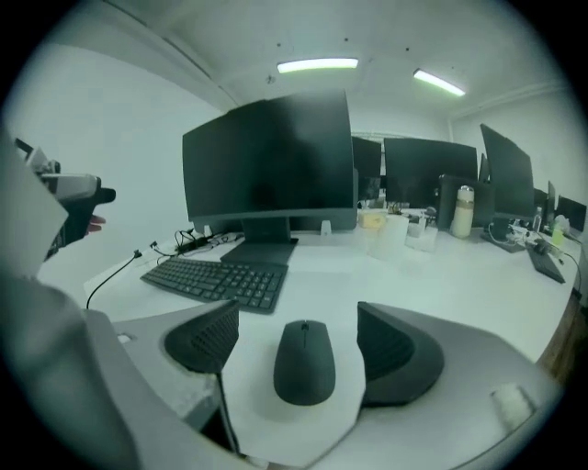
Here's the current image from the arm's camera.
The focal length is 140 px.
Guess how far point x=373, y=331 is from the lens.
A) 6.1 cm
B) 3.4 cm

A

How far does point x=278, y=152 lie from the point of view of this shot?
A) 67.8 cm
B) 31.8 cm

B

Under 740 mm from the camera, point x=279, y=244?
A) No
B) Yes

B

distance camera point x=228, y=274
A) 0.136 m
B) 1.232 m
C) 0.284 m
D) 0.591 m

C

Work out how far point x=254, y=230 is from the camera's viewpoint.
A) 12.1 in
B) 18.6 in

B

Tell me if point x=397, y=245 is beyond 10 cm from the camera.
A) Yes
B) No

A

